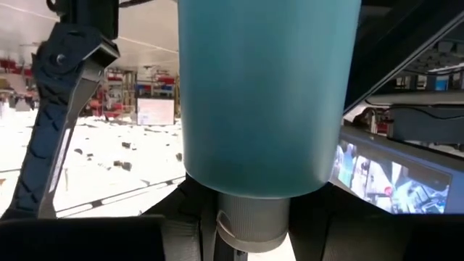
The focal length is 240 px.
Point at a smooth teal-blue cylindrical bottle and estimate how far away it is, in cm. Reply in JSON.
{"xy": [266, 50], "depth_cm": 6.0}
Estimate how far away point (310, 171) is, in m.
0.070
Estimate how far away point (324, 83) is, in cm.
6.5
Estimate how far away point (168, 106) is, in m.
5.230
